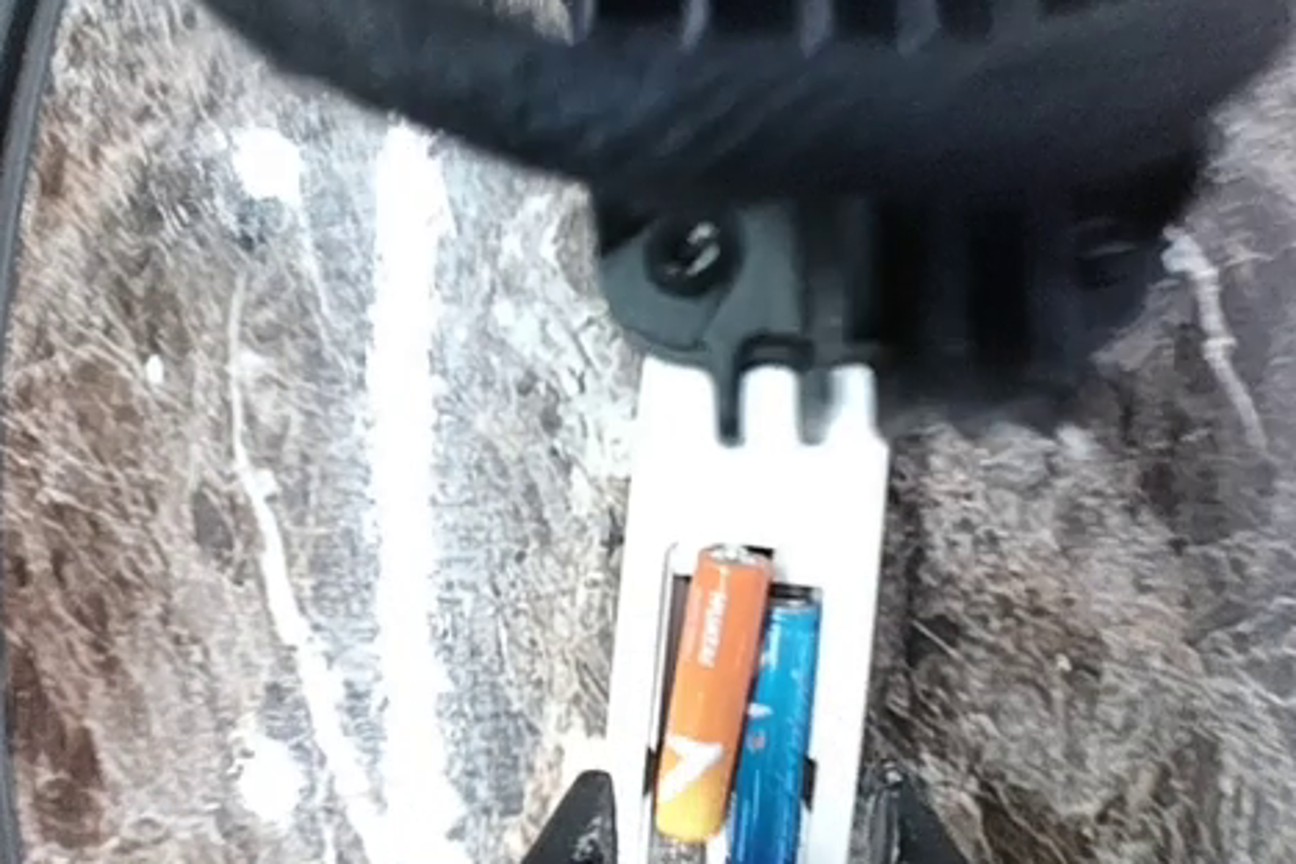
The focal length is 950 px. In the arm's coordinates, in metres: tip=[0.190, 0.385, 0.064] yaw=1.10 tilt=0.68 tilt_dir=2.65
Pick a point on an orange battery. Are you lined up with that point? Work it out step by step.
Orange battery: pixel (707, 693)
Spot straight below the gripper: (739, 756)
Error right in the image: about -0.005 m
Error up in the image: about 0.009 m
Image right, in the arm's axes = (cos(yaw), sin(yaw)) = (cos(1.10), sin(1.10)) = (0.454, 0.891)
Image up, in the arm's axes = (-sin(yaw), cos(yaw)) = (-0.891, 0.454)
Move = error right * image right + error up * image up = -0.005 * (0.454, 0.891) + 0.009 * (-0.891, 0.454) = (-0.010, 0.000) m
Target = tip + move = (0.190, 0.385) + (-0.010, 0.000) = (0.180, 0.385) m
Distance to move = sqrt((-0.010)^2 + 0.000^2) = 0.010 m
Lined up (within 0.02 m)? 0.010 < 0.02, so yes
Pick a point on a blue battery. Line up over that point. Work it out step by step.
Blue battery: pixel (771, 746)
Spot straight below the gripper: (739, 756)
Error right in the image: about 0.004 m
Error up in the image: about 0.001 m
Image right, in the arm's axes = (cos(yaw), sin(yaw)) = (cos(1.10), sin(1.10)) = (0.454, 0.891)
Image up, in the arm's axes = (-sin(yaw), cos(yaw)) = (-0.891, 0.454)
Move = error right * image right + error up * image up = 0.004 * (0.454, 0.891) + 0.001 * (-0.891, 0.454) = (0.001, 0.004) m
Target = tip + move = (0.190, 0.385) + (0.001, 0.004) = (0.191, 0.389) m
Distance to move = sqrt(0.001^2 + 0.004^2) = 0.004 m
Lined up before the move (within 0.02 m)? 0.004 < 0.02, so yes
